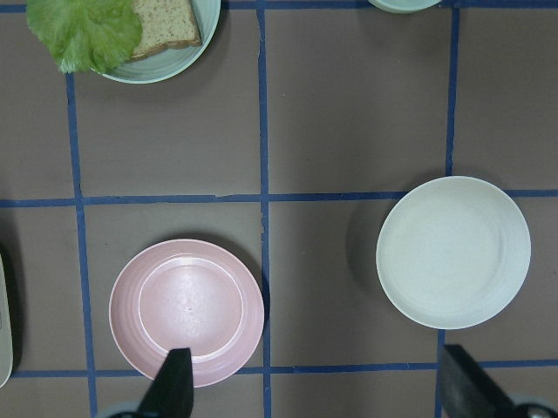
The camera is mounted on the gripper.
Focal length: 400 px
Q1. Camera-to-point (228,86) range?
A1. From the viewpoint of this photo, point (228,86) is 51.5 centimeters away.

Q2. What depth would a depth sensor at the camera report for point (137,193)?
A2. From where the picture was taken, point (137,193) is about 53.1 centimeters away.

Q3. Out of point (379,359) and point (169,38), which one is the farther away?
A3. Of point (379,359) and point (169,38), the more distant from the viewpoint is point (379,359).

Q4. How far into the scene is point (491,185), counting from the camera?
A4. From the look of it, point (491,185) is 50.7 centimeters from the camera.

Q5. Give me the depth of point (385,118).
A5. In camera coordinates, point (385,118) has a depth of 52.3 centimeters.

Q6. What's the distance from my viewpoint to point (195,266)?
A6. The range from the camera to point (195,266) is 54.3 centimeters.

